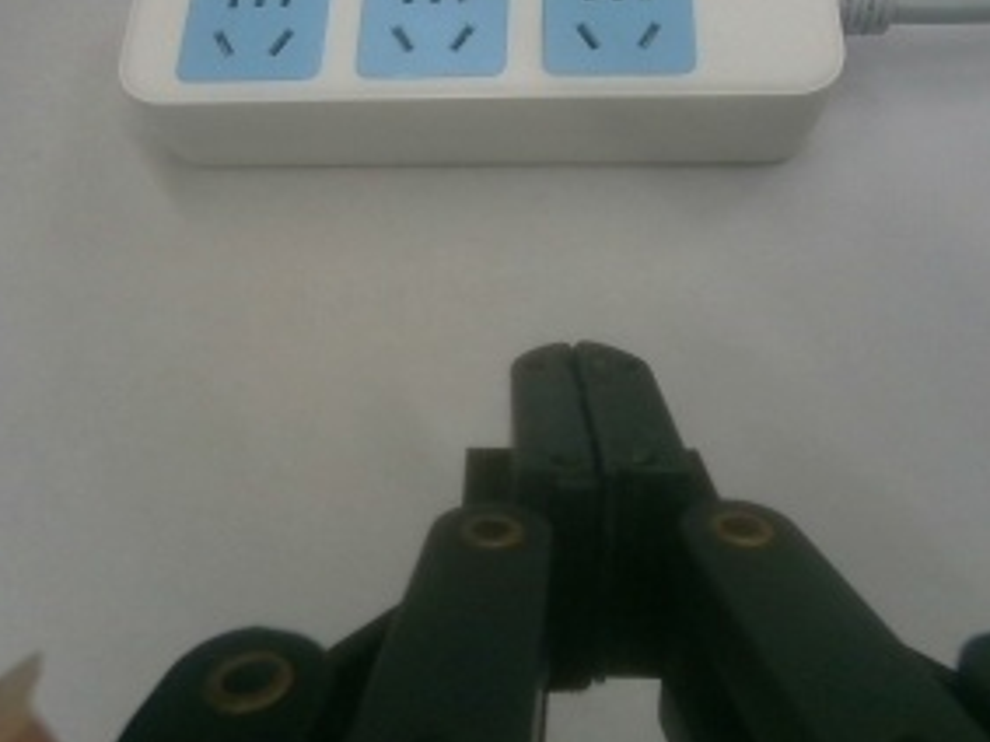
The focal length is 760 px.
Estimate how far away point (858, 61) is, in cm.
20.1
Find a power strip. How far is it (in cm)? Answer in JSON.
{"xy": [376, 47], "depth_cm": 17.3}
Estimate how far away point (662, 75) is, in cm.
16.8
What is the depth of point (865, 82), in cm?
19.9
